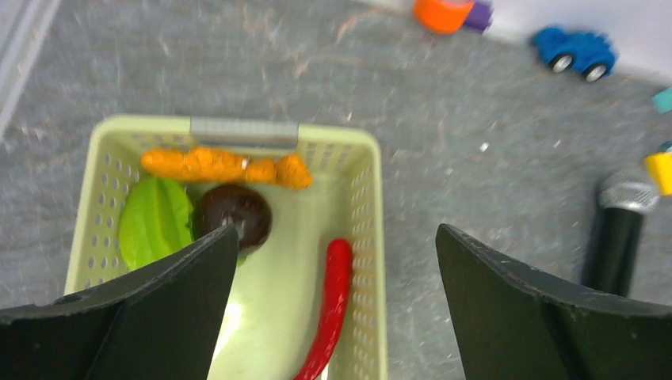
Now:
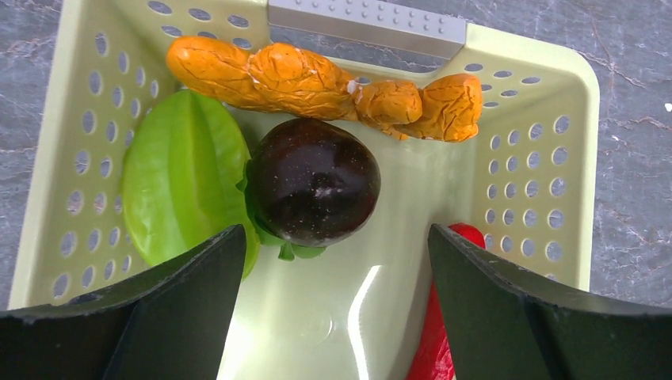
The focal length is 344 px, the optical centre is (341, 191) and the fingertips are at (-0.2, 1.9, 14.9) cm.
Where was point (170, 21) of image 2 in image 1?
[143, 142]
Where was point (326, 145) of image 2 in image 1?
[232, 198]
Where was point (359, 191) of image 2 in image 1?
[252, 222]
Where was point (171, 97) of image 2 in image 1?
[145, 181]
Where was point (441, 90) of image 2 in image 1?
[282, 163]
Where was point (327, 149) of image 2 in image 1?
[231, 201]
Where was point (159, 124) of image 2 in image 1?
[139, 196]
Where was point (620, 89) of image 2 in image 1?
[448, 139]
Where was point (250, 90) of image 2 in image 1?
[187, 173]
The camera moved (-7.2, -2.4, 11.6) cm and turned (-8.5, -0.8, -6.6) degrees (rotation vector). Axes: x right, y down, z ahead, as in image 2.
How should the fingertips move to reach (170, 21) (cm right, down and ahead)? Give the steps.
In image 1: (143, 142)
Lens distortion: small
Corrected for the turn = (143, 142) rotated by (8.5, 0.8, 6.6) degrees = (152, 66)
Disparity in y = 66 - 21 = 45 px
Pixels from centre = 66 - 191 = -125 px
Depth = (focal length · move down - pixels from centre · move ahead) / disparity = (344 · (-2.4) - (-125) · 11.6) / 45 = (-825.6 - (-1450)) / 45 = 624.4 / 45 = 13.9 cm
Right of the camera = (x - centre x) · depth / focal length = (170 - 341) · 13.9 / 344 = -6.9 cm
Down from the camera = (y - centre y) · depth / focal length = (21 - 191) · 13.9 / 344 = -6.9 cm
From the fingertips = (right, down, depth) - fingertips = (-6.9, -6.9, 13.9) - (-0.2, 1.9, 14.9) = (-6.7, -8.8, -1.0) cm
Between the fingers? no
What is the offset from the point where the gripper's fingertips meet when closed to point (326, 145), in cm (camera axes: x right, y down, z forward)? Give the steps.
In image 1: (232, 198)
Lens distortion: small
Corrected for the turn = (232, 198) rotated by (8.5, 0.8, 6.6) degrees = (239, 134)
Disparity in x = 239 - 326 = -87 px
Pixels from centre = 239 - 341 = -102 px
Depth = (focal length · move right - pixels from centre · move ahead) / disparity = (344 · (-7.2) - (-102) · 11.6) / (-87) = (-2476.8 - (-1183.2)) / (-87) = -1293.6 / (-87) = 14.9 cm
Right of the camera = (x - centre x) · depth / focal length = (326 - 341) · 14.9 / 344 = -0.6 cm
Down from the camera = (y - centre y) · depth / focal length = (145 - 191) · 14.9 / 344 = -2.0 cm
From the fingertips = (right, down, depth) - fingertips = (-0.6, -2.0, 14.9) - (-0.2, 1.9, 14.9) = (-0.4, -3.9, 0.0) cm
Between the fingers? no
